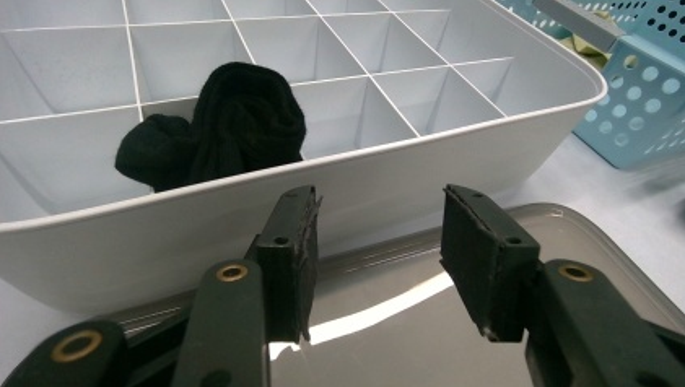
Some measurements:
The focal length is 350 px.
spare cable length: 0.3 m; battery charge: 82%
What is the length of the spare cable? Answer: The spare cable is 0.3 m long.
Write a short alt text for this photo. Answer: A robot gripper faces a white divided organizer with a bunched-up black cloth item in it.
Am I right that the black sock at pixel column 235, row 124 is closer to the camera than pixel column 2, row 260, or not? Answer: Nope.
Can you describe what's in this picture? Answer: Two black gripper fingers reach over a shiny grey-brown tray toward a white bin split into compartments, with a dark piece of fabric in the bin and a blue basket at the upper right.
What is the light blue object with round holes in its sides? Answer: A plastic basket
